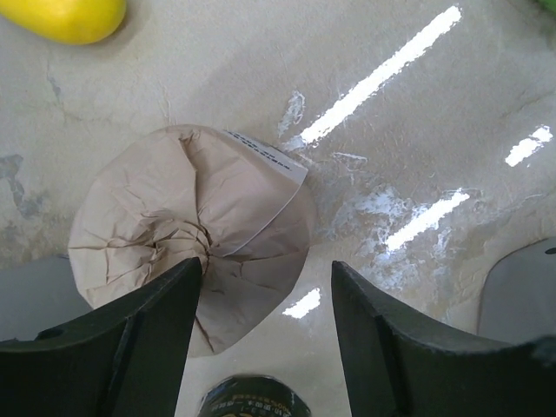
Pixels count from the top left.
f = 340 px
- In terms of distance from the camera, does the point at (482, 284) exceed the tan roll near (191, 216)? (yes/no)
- yes
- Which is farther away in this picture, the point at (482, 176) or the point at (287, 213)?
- the point at (482, 176)
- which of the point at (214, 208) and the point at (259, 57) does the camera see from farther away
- the point at (259, 57)
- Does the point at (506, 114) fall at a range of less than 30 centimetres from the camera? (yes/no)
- yes
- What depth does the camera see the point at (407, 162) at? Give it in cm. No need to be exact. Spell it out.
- twenty-three centimetres
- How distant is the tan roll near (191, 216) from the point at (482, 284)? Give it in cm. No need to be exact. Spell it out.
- twenty-one centimetres
